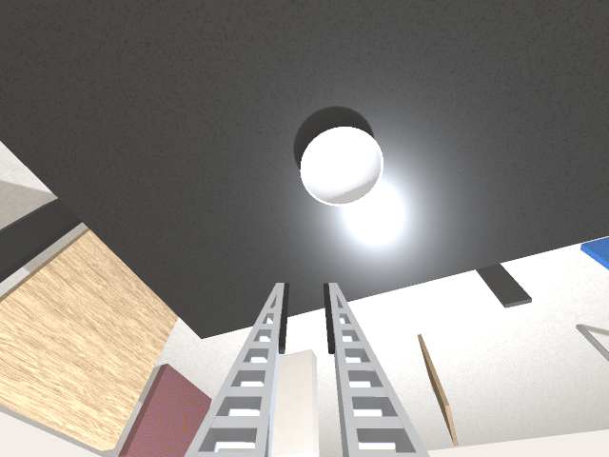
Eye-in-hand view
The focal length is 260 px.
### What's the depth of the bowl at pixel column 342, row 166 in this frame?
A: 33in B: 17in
B

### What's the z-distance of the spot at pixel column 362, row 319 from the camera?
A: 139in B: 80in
B

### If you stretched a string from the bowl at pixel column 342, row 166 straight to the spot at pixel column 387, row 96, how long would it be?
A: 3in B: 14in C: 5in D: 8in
C

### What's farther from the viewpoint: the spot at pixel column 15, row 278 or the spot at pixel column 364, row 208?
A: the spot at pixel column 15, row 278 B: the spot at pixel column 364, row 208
A

